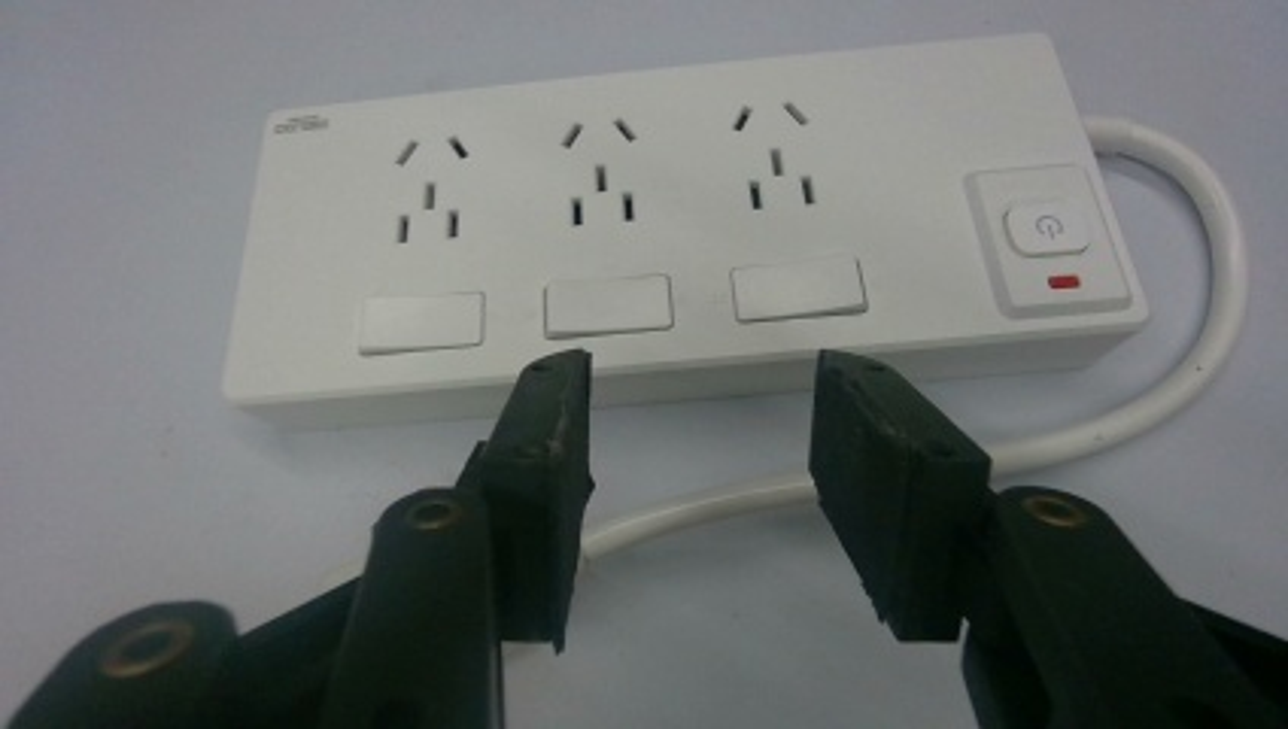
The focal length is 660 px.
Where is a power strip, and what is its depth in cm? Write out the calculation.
Location: (709, 220)
Opposite edges: (243, 272), (1105, 196)
Size in pixels = √((1105 − 243)² + (272 − 196)²) = 865 px
Physical size ≈ 20.9 cm
Depth = focal length × physical size / size in pixels = 660 × 20.9 / 865 = 15.9 cm
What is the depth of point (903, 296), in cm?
14.8
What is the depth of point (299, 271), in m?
0.162
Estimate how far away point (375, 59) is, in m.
0.218
